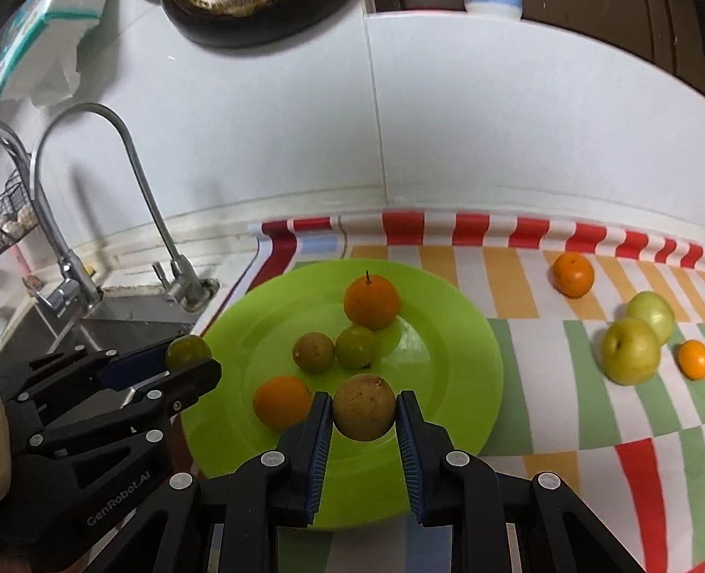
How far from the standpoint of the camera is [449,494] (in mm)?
60

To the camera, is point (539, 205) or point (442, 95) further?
point (539, 205)

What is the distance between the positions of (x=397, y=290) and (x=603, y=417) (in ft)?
0.613

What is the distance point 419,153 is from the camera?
0.287 meters

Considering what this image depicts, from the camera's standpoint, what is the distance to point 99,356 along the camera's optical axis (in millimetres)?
125

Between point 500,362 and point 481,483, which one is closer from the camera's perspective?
point 481,483

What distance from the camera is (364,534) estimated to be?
0.121 m

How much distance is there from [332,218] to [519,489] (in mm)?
296

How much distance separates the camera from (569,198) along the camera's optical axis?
0.272 meters

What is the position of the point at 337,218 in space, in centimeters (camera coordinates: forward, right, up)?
(31.8, -1.5, 7.1)

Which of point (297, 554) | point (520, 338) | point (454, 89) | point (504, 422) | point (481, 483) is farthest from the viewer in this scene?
point (454, 89)

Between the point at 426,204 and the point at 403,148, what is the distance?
65 mm

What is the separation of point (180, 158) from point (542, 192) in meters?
0.425

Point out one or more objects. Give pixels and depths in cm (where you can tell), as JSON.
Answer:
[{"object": "small green fruit", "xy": [356, 348], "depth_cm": 19.4}, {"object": "striped cloth", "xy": [611, 439], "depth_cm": 12.7}, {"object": "small orange", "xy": [694, 359]}, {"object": "brown round fruit", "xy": [365, 408], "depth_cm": 10.1}, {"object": "small brown fruit", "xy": [313, 353], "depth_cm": 19.4}]

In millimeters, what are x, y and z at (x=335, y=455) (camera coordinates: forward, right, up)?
(157, -10, -95)

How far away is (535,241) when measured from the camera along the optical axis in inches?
11.52

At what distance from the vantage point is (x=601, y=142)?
8.74 inches

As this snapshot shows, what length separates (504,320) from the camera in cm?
22.5
